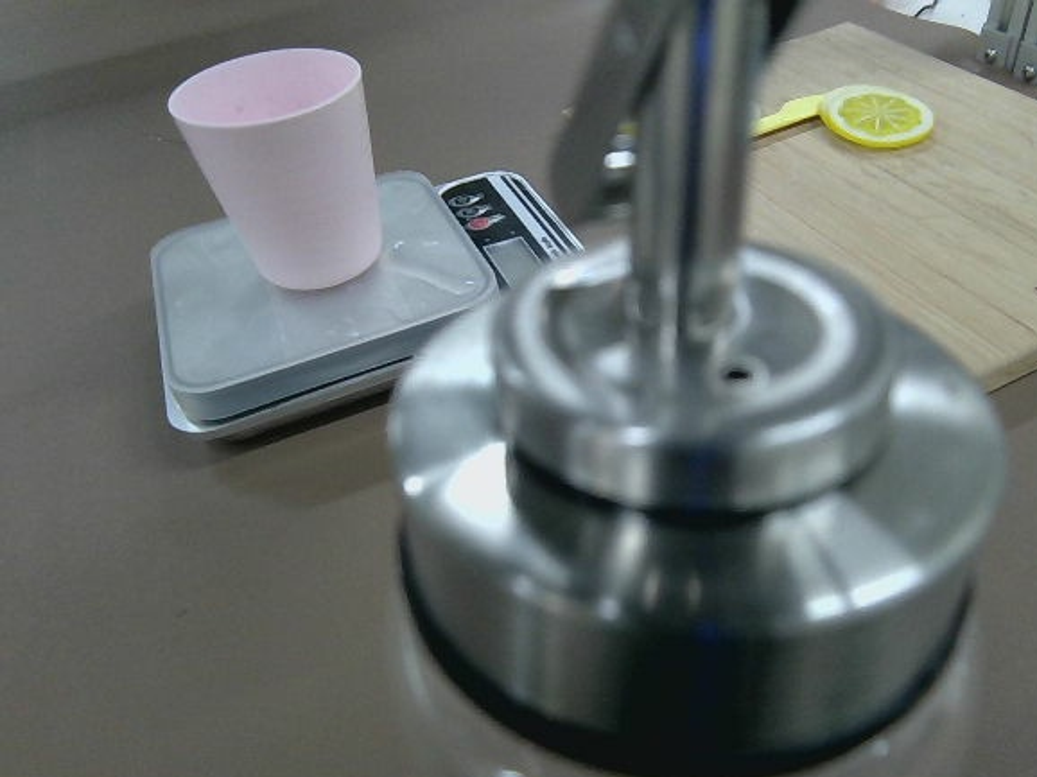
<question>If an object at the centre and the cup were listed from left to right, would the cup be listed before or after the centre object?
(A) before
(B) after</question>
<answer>(A)</answer>
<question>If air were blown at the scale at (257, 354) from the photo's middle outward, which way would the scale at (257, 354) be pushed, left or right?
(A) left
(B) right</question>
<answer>(A)</answer>
